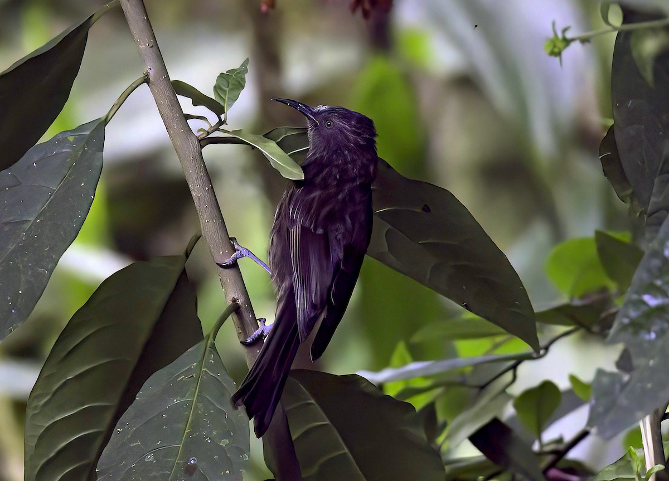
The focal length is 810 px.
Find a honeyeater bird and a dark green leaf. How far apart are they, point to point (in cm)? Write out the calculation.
Honeyeater bird: pixel (314, 248), depth ~ 36.7 cm
Dark green leaf: pixel (446, 251), depth ~ 39.9 cm
Offset across the image ~ 6.5 cm
Depth offset = 39.9 - 36.7 = 3.2 cm
Total distance = sqrt(offset across the image**2 + depth offset**2) = sqrt(6.5**2 + 3.2**2) = 7.2 cm
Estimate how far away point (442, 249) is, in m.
0.40
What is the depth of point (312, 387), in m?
0.39
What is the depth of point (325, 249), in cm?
36.7
